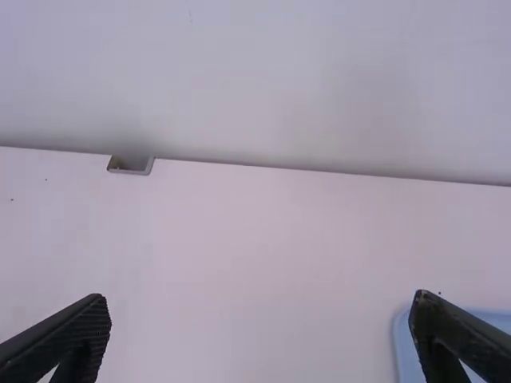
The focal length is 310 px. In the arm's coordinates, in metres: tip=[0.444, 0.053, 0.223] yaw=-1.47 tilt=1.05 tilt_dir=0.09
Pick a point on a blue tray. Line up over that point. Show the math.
Blue tray: pixel (409, 366)
Going straight down, the gripper lands at: (257, 377)
Error right in the image ≈ 0.154 m
Error up in the image ≈ 0.008 m
Image right, in the arm's axes = (cos(yaw), sin(yaw)) = (cos(-1.47), sin(-1.47)) = (0.101, -0.995)
Image up, in the arm's axes = (-sin(yaw), cos(yaw)) = (0.995, 0.101)
Move = error right · image right + error up · image up = 0.154 · (0.101, -0.995) + 0.008 · (0.995, 0.101) = (0.024, -0.152) m
Target = tip + move = (0.444, 0.053) + (0.024, -0.152) = (0.468, -0.099) m
Length of the move = √(0.024² + (-0.152)²) = 0.154 m
Lined up before the move (within 0.02 m)? 0.154 ≥ 0.02, so no
